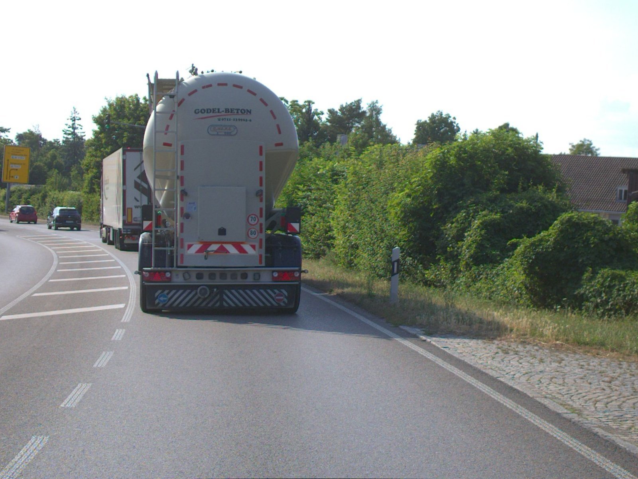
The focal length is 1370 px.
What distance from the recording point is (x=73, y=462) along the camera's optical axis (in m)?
8.47

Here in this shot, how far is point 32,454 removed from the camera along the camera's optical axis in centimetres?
870

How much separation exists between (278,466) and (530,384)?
503cm

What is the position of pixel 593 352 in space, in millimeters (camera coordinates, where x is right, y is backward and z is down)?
(3330, -16594, 1359)

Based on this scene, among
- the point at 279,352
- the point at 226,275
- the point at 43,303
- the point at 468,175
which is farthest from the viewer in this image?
the point at 468,175

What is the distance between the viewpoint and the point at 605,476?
328 inches

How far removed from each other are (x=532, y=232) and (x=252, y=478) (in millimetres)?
20787

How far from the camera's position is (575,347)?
1692 centimetres

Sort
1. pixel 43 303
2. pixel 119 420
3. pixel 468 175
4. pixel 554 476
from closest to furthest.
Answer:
pixel 554 476 < pixel 119 420 < pixel 43 303 < pixel 468 175

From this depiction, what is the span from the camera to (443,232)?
29754mm

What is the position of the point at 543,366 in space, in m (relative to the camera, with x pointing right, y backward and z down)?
(2.41, -14.69, 1.35)

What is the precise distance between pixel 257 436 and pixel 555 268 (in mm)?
14626

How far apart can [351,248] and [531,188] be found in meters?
11.5

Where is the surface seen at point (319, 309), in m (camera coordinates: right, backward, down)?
(0.02, -22.95, 1.16)

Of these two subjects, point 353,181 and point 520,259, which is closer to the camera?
point 520,259

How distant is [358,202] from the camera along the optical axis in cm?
3893

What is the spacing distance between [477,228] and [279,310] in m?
7.67

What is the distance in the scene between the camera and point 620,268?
22635mm

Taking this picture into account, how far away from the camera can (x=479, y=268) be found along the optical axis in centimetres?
2784

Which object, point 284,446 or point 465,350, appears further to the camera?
point 465,350

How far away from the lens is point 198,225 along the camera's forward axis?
67.9 ft

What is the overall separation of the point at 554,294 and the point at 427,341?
7.18 meters

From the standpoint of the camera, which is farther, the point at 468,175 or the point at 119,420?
the point at 468,175
